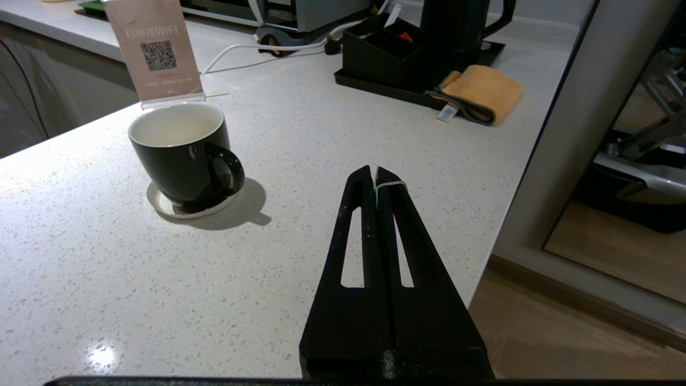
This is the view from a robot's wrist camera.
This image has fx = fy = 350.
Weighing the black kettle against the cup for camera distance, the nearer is the cup.
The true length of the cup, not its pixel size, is 12.3 centimeters.
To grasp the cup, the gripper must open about 8.4 centimeters.
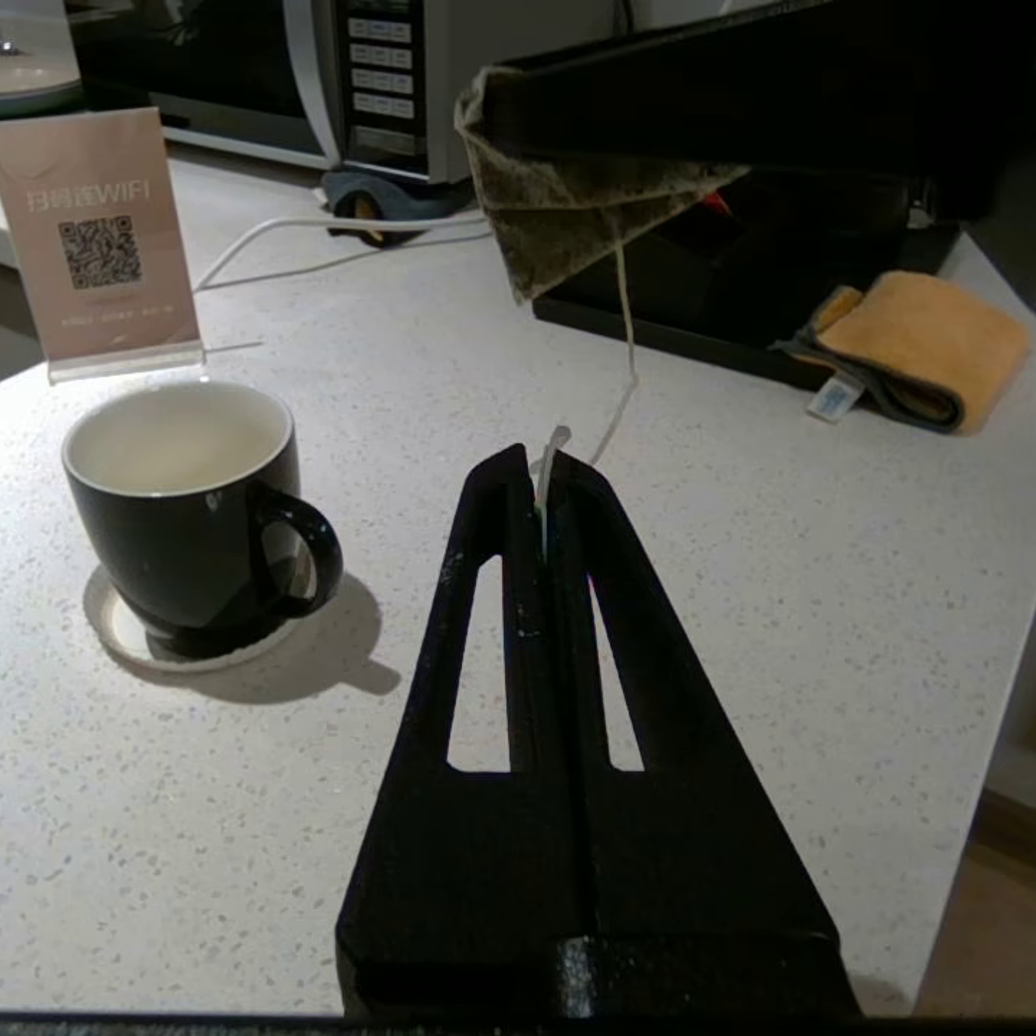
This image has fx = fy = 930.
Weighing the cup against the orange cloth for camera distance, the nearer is the cup.
